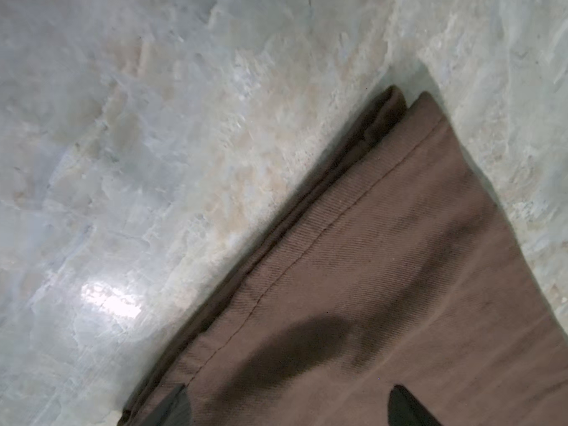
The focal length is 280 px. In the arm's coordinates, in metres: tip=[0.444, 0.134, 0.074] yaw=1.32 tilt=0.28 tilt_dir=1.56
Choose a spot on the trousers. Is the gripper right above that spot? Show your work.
Trousers: pixel (414, 292)
Going straight down, the gripper lands at: (257, 302)
Error right in the image: about 0.095 m
Error up in the image: about -0.012 m (as if seen from straight overhead; perspective puts the point's pixel above the landing spot)
Image right, in the arm's axes = (cos(yaw), sin(yaw)) = (cos(1.32), sin(1.32)) = (0.248, 0.969)
Image up, in the arm's axes = (-sin(yaw), cos(yaw)) = (-0.969, 0.248)
Move = error right * image right + error up * image up = 0.095 * (0.248, 0.969) + (-0.012) * (-0.969, 0.248) = (0.035, 0.089) m
New position = tip + move = (0.444, 0.134) + (0.035, 0.089) = (0.479, 0.223) m
Length of the move = sqrt(0.035^2 + 0.089^2) = 0.096 m
Lined up (within 0.02 m)? 0.096 >= 0.02, so no
